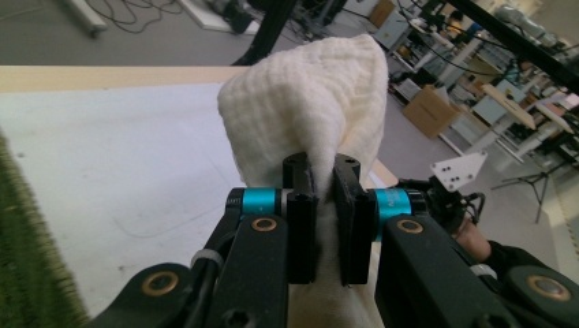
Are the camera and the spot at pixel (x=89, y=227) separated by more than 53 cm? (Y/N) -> N.
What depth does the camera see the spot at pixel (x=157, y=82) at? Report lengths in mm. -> Approximately 474 mm.
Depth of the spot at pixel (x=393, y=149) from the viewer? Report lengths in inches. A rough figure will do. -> Approximately 94 in.
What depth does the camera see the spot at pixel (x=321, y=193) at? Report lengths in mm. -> Approximately 99 mm.
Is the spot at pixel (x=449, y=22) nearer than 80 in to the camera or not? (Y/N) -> N.
